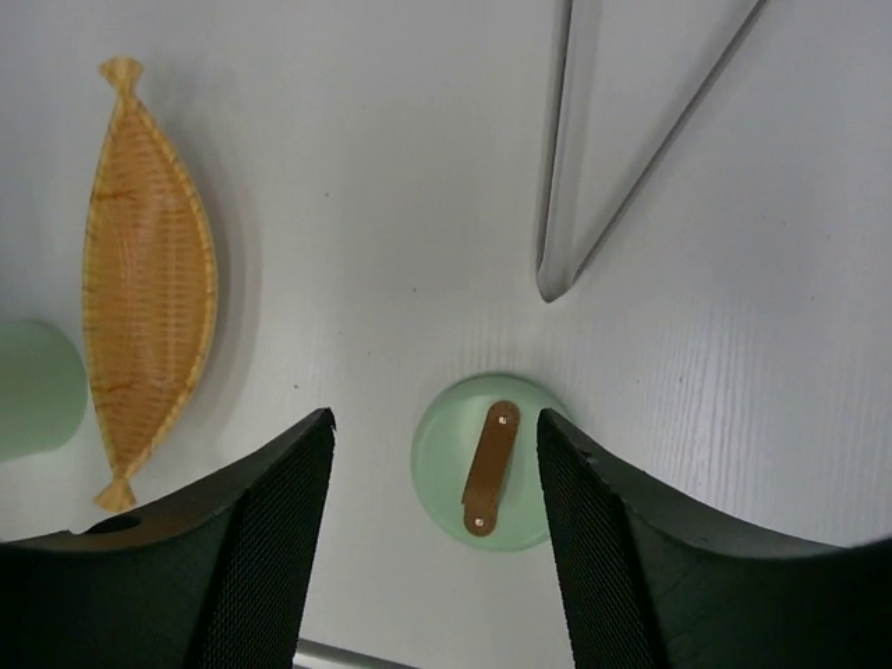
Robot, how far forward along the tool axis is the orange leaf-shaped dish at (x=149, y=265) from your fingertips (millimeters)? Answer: ~215 mm.
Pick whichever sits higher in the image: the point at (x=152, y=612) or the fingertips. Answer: The fingertips.
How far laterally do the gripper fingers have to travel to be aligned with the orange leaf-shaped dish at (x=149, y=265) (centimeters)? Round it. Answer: Left 21 cm.
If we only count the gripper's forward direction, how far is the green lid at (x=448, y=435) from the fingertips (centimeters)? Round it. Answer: ~9 cm.
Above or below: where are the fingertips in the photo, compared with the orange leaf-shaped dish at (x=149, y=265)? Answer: Below.
